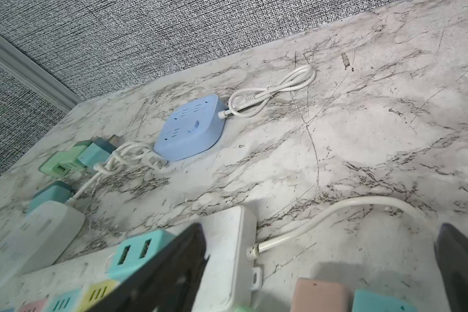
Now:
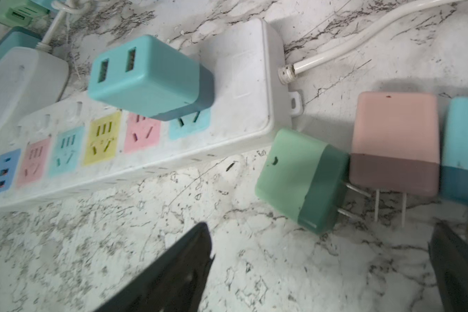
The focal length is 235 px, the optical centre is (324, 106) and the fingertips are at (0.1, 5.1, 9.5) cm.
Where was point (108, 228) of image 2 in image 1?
out of view
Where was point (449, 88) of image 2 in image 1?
[366, 274]
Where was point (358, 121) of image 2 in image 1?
[293, 306]
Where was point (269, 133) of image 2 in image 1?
[228, 310]
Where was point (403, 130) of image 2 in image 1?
out of view
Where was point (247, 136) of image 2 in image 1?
out of view
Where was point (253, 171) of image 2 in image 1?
out of view
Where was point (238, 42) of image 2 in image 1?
[222, 224]
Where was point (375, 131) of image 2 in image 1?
out of view
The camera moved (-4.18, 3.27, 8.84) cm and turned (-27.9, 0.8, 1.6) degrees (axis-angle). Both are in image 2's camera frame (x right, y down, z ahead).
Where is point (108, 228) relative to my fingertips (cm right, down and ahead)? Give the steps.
Match in image 1: out of view, so can't triangulate
Depth ≈ 19.5 cm
Right of the camera ≈ -18.0 cm
Down from the camera ≈ 9.5 cm
From the fingertips = (right, down, depth) − fingertips = (-18.0, 9.5, 19.5) − (0.1, 5.1, 9.5) = (-18.1, 4.4, 10.0) cm
Between the fingers? no
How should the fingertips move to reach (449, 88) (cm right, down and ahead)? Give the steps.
Match in image 1: (366, 274)
Lens distortion: small
Corrected for the turn = (366, 274) rotated by (27.9, -0.8, -1.6) degrees = (358, 137)
Disparity in x = 358 − 449 = -91 px
Pixels from centre = 358 − 324 = 34 px
Depth = (focal length × move right − pixels from centre × move ahead) / disparity = (235 × (-4.18) − 34 × 8.84) / (-91) = (-982.3 − 300.56) / (-91) = -1282.86 / (-91) = 14.1 cm
Right of the camera = (x − centre x) × depth / focal length = (449 − 324) × 14.1 / 235 = 7.5 cm
Down from the camera = (y − centre y) × depth / focal length = (88 − 106) × 14.1 / 235 = -1.1 cm
From the fingertips = (right, down, depth) − fingertips = (7.5, -1.1, 14.1) − (0.1, 5.1, 9.5) = (7.4, -6.2, 4.6) cm
Between the fingers? no
